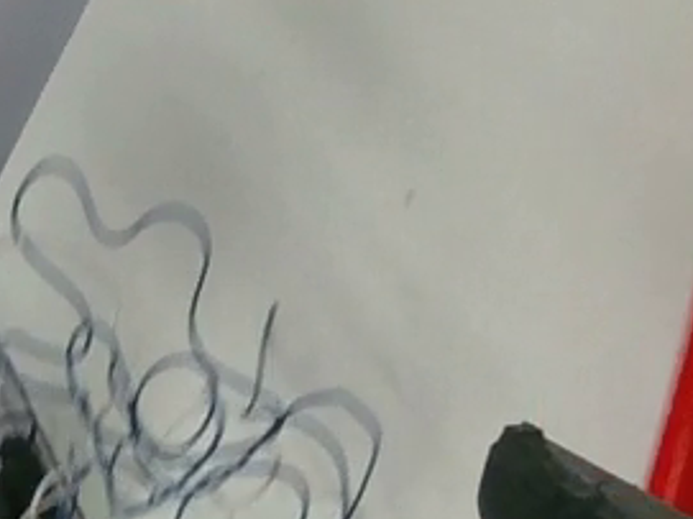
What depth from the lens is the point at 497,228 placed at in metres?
0.45

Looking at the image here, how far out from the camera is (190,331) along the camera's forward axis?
57.1 cm

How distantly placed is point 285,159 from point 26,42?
297 mm

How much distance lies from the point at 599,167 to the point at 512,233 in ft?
0.14

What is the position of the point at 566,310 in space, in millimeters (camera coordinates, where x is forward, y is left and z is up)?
(426, -79, -20)

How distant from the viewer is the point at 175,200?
595 mm

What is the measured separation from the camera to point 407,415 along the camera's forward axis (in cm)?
46.8

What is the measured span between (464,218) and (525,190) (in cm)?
3.0

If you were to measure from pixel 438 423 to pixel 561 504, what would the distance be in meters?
0.34

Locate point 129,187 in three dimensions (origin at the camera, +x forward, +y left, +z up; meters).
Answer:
(0.623, 0.125, 0.041)

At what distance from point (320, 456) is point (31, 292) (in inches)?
10.69

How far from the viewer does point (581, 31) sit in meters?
0.44

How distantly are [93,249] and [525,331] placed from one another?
29.8cm

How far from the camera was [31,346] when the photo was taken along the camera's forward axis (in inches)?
26.49

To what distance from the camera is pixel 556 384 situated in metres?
0.42

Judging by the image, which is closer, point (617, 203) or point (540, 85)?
point (617, 203)

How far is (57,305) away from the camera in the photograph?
0.66 meters

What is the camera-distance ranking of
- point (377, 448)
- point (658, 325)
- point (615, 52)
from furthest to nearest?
point (377, 448) > point (615, 52) > point (658, 325)

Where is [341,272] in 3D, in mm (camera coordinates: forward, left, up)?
(504, 4, -6)

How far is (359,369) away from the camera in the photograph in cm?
48.9

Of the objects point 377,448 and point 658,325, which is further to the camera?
point 377,448

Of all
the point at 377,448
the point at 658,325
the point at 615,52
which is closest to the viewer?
the point at 658,325
